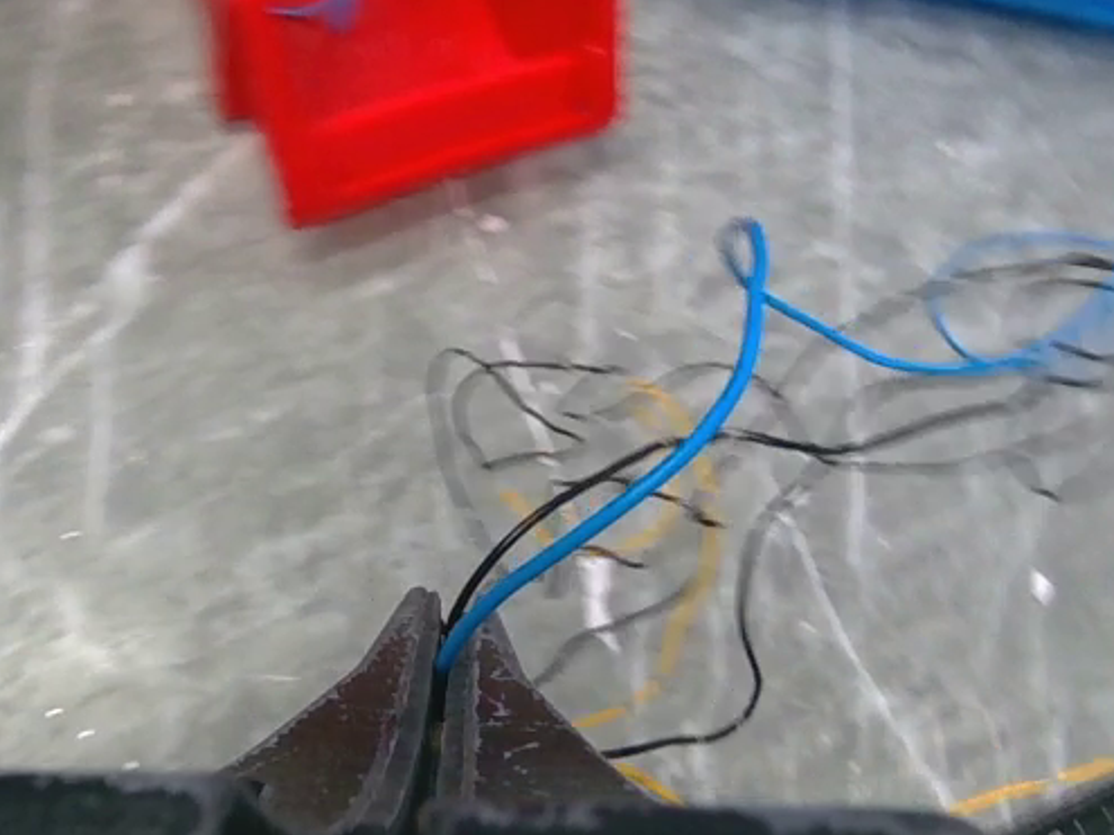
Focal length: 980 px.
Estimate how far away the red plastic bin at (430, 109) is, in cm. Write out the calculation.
Actual size ≈ 12.7 cm
Edge pixels: (217, 88), (615, 88)
Apparent size = 615 − 217 = 398 px
Distance from the camera = focal length × actual size / apparent size = 980 × 12.7 / 398 = 31.3 cm
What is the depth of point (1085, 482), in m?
0.38
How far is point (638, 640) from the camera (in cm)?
31.8
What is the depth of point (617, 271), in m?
0.35
